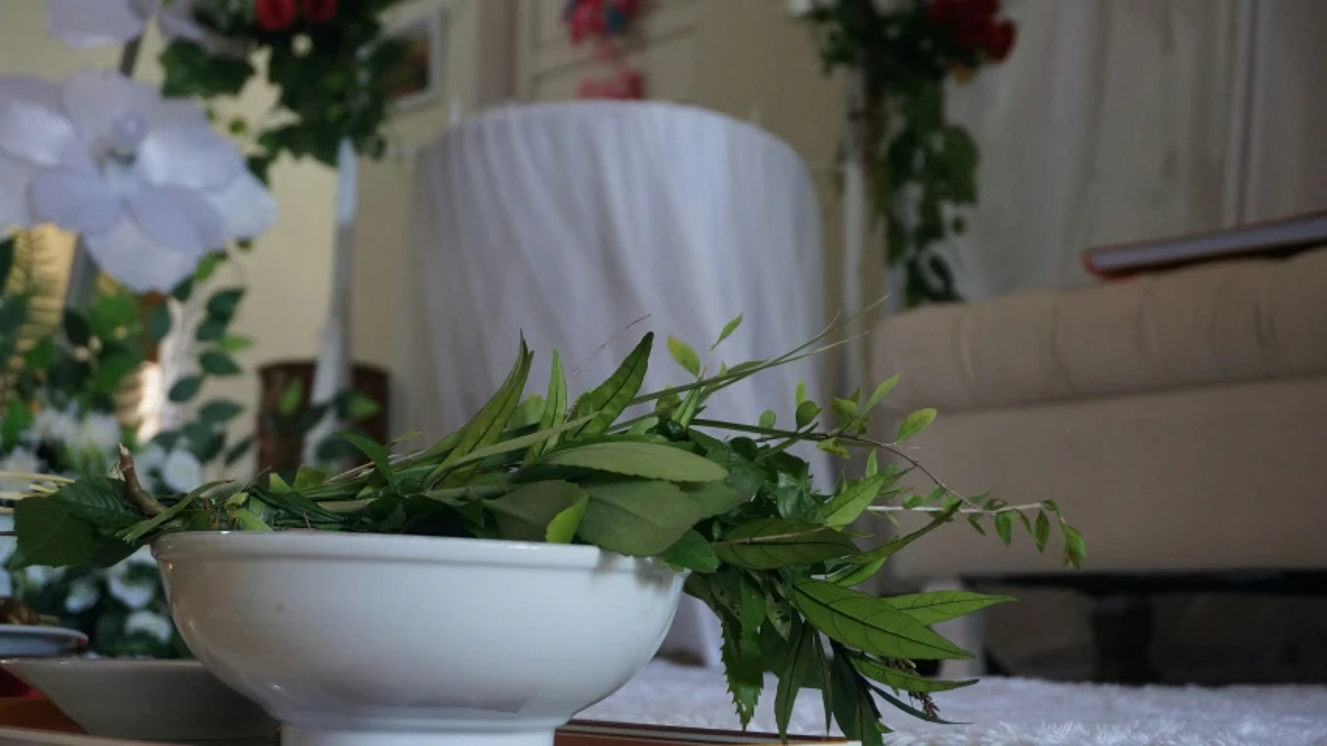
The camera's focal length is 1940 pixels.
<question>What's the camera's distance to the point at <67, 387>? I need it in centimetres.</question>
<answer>166.9 centimetres.</answer>
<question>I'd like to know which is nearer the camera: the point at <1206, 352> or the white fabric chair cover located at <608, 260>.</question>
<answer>The point at <1206, 352>.</answer>
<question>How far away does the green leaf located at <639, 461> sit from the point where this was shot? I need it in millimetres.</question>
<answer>729 millimetres.</answer>
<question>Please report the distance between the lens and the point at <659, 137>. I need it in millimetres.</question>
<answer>2305 millimetres.</answer>
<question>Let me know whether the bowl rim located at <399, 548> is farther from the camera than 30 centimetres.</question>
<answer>Yes.</answer>
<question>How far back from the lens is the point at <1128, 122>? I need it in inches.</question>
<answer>115.9 inches.</answer>
